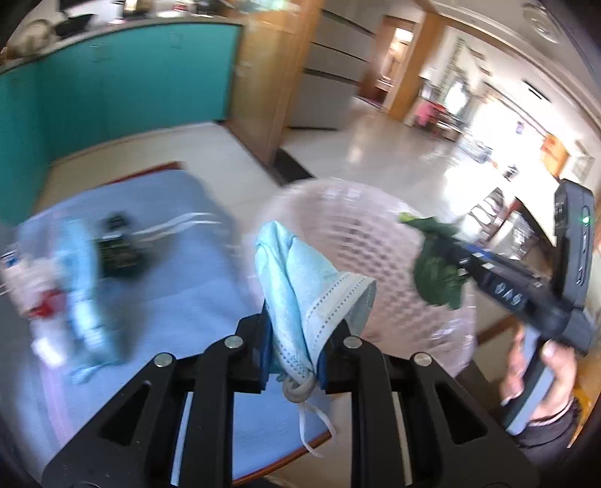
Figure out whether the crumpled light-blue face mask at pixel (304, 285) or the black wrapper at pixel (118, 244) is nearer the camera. crumpled light-blue face mask
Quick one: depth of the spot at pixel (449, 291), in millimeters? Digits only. 168
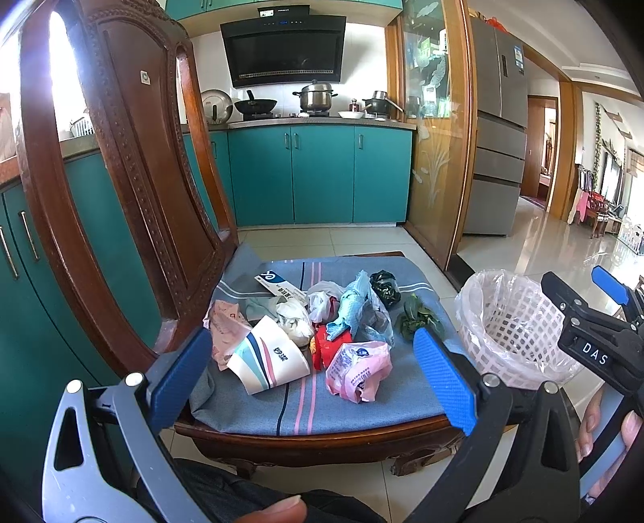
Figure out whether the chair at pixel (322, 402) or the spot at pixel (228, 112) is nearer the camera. chair at pixel (322, 402)
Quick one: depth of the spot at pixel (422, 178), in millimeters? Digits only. 1470
